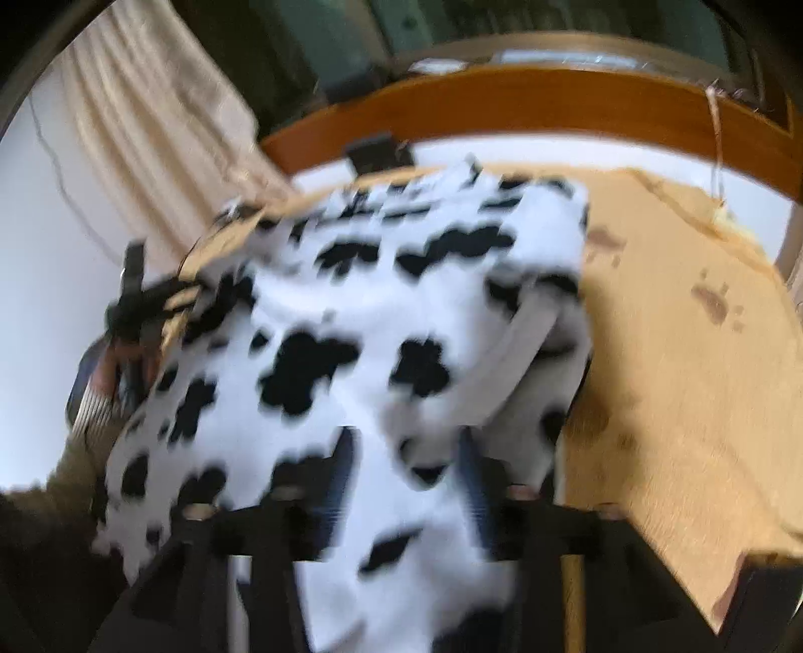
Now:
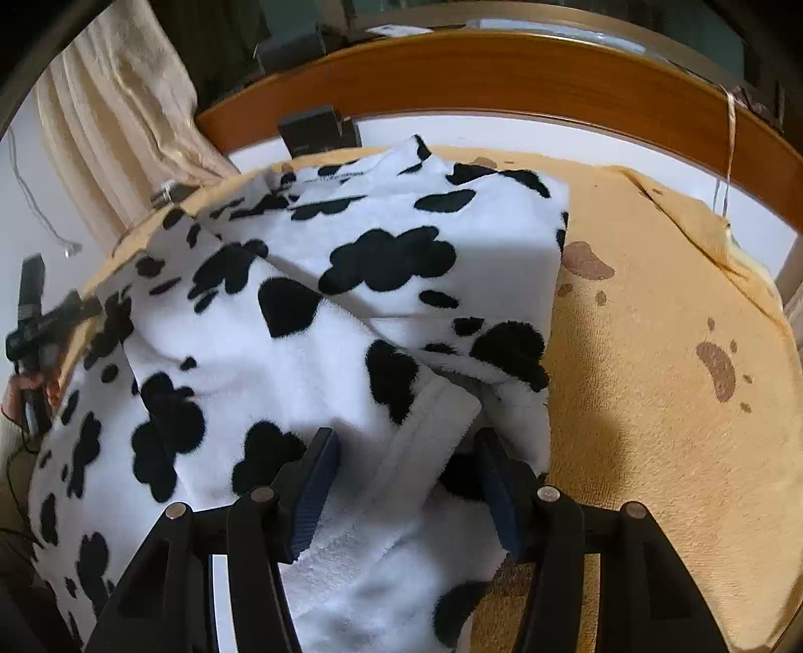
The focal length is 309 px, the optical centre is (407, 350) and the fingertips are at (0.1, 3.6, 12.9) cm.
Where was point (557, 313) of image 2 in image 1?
[584, 274]
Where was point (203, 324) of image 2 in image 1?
[342, 285]
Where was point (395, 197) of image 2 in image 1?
[463, 205]
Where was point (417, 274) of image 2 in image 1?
[494, 245]
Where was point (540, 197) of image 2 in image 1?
[566, 200]
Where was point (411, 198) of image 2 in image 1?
[475, 205]
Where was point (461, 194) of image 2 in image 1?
[511, 201]
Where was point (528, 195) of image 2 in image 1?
[558, 199]
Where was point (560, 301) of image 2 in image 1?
[585, 266]
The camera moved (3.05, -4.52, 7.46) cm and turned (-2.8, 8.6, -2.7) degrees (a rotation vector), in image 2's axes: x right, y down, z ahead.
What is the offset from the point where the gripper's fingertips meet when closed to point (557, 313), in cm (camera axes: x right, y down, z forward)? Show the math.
Same point in image 1: (584, 274)
Lens distortion: too large to triangulate
Estimated depth ~ 15.7 cm
Right of the camera ~ 8.4 cm
Down from the camera ~ -2.1 cm
Offset = (right, down, depth) - fingertips = (8.4, -2.1, 15.7) - (0.1, 3.6, 12.9) = (8.3, -5.7, 2.8) cm
Would closing now pinch that exact spot? no
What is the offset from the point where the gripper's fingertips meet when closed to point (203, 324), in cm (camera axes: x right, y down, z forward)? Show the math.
Same point in image 1: (342, 285)
Lens distortion: too large to triangulate
Estimated depth ~ 17.1 cm
Right of the camera ~ -13.5 cm
Down from the camera ~ -1.8 cm
Offset = (right, down, depth) - fingertips = (-13.5, -1.8, 17.1) - (0.1, 3.6, 12.9) = (-13.6, -5.4, 4.2) cm
Would closing now pinch that exact spot? no
